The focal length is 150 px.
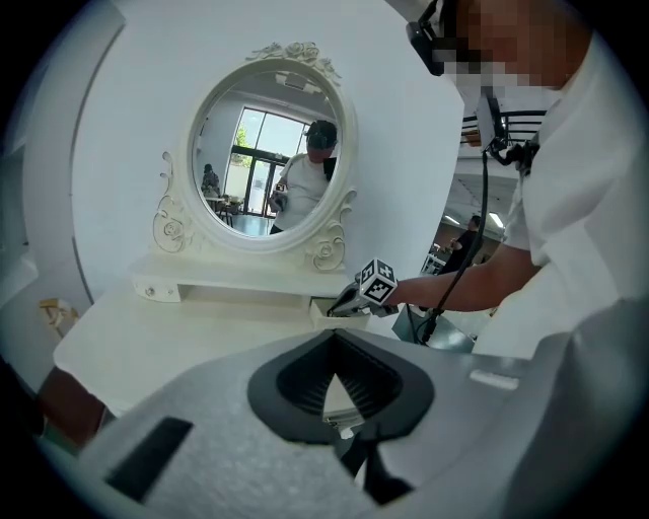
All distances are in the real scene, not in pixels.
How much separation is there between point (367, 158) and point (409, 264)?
1.977ft

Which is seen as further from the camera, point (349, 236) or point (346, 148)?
point (349, 236)

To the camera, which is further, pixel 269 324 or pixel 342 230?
pixel 342 230

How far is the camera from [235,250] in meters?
0.442

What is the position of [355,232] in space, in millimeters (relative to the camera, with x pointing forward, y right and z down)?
(587, 109, -103)

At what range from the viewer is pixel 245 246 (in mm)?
443

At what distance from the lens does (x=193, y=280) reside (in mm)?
329

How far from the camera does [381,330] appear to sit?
0.490 meters

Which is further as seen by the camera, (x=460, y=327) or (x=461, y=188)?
(x=461, y=188)

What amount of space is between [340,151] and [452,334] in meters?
3.172

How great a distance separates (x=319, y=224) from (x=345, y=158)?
23.6cm

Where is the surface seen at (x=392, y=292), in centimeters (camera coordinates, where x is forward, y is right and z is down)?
(32.8, 14.9, 7.7)

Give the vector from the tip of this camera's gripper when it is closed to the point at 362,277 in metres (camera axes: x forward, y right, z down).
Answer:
(0.255, 0.077, -0.009)

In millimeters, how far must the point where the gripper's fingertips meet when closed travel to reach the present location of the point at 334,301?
387

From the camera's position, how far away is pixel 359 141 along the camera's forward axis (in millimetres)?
445

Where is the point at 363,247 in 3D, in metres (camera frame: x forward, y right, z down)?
(0.632, 0.151, -0.047)

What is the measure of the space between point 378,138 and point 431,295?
0.559m

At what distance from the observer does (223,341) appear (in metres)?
0.301

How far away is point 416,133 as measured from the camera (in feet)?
1.659

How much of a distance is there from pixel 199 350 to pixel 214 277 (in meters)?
0.198

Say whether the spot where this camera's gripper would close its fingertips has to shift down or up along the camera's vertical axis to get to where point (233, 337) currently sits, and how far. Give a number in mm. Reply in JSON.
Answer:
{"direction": "down", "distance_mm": 142}

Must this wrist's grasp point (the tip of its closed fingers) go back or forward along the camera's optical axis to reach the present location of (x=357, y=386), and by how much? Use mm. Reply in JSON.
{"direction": "back", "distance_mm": 28}

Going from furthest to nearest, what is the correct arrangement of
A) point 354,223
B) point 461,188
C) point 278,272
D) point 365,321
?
point 461,188 → point 354,223 → point 278,272 → point 365,321

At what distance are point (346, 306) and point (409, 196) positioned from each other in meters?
0.574

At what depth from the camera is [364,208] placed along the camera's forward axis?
0.561 metres

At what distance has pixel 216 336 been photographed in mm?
304

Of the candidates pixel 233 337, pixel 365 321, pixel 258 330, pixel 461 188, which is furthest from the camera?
pixel 461 188
